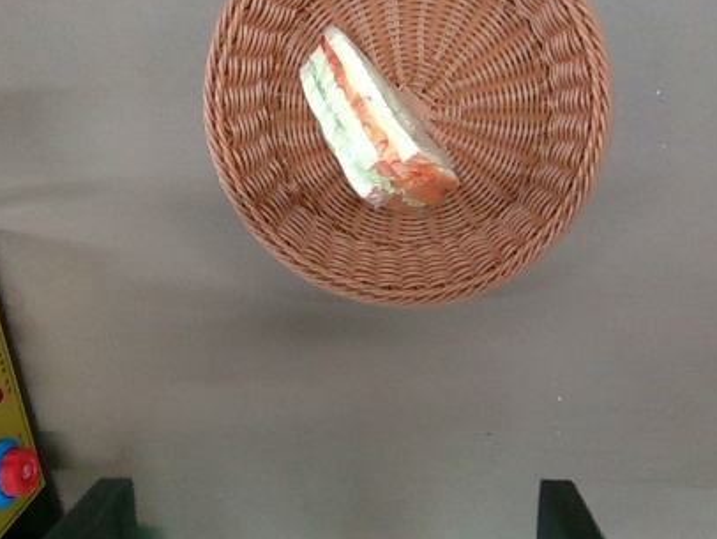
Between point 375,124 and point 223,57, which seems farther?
point 223,57

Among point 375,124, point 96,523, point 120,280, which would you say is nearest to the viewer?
point 96,523

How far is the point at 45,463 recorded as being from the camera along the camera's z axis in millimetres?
686

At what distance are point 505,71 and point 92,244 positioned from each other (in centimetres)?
37.9

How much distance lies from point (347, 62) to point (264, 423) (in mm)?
346

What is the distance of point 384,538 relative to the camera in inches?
26.75

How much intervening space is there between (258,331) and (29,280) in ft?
0.69

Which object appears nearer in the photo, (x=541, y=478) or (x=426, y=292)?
(x=426, y=292)

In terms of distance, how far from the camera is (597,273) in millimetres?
574

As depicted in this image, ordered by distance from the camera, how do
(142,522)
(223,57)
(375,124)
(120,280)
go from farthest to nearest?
(142,522), (120,280), (223,57), (375,124)

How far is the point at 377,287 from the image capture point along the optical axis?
0.54 meters

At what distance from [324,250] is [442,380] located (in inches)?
6.69

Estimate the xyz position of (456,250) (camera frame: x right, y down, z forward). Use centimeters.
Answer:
(8.0, -1.6, 55.1)

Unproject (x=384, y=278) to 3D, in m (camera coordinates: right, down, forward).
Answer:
(0.021, 0.007, 0.544)

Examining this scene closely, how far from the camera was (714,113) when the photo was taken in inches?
20.62

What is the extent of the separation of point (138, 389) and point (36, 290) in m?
0.13

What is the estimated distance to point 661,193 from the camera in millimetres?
548

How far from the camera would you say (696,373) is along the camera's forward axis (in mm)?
594

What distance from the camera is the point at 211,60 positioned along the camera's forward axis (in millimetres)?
494

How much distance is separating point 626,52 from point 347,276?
0.908ft

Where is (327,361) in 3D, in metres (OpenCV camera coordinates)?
(-0.027, 0.083, 0.624)

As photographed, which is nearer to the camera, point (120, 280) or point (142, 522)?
point (120, 280)

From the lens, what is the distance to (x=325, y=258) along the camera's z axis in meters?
0.55
